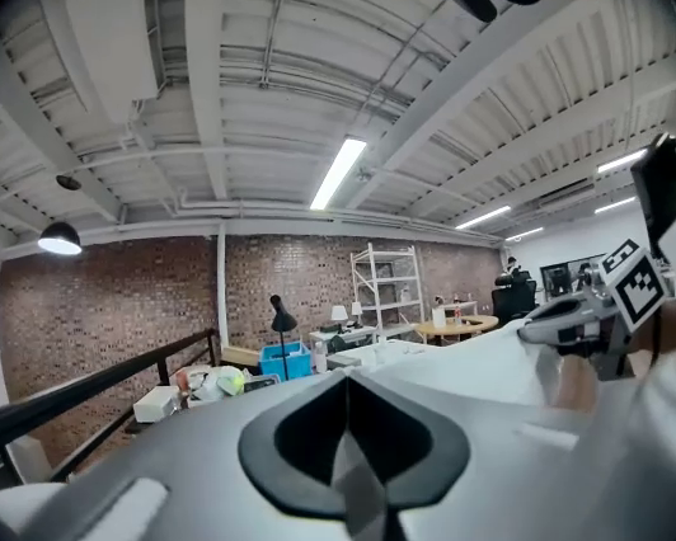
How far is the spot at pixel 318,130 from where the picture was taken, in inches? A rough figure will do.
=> I'd say 73 inches.
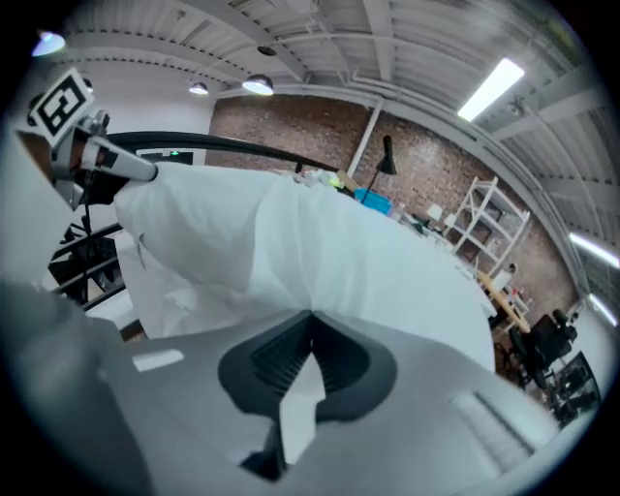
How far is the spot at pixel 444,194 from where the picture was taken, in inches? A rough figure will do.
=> I'd say 79 inches.
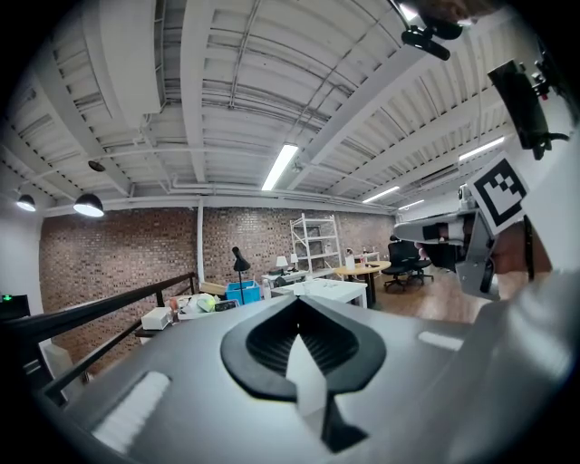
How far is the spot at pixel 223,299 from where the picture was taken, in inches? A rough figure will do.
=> I'd say 42 inches.
